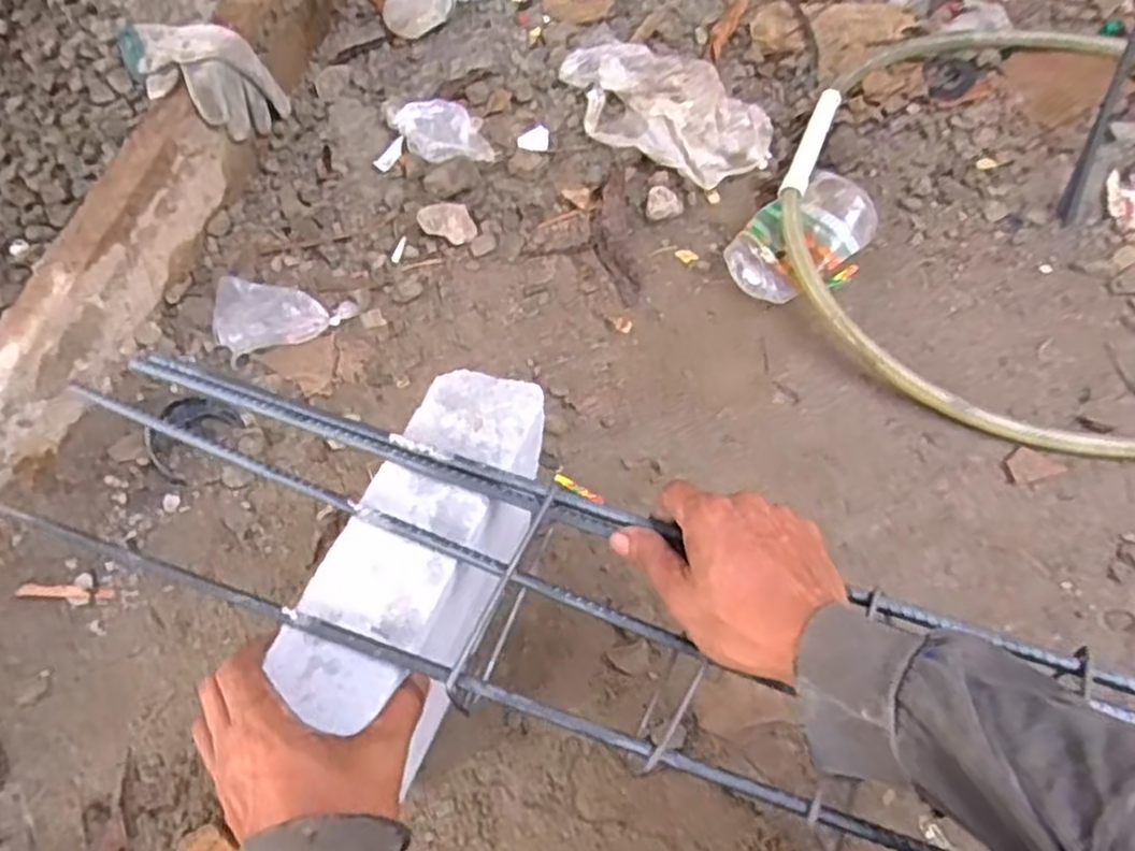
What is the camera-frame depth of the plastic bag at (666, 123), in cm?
94.6
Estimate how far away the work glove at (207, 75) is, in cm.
87.8
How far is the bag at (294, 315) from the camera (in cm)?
79.1
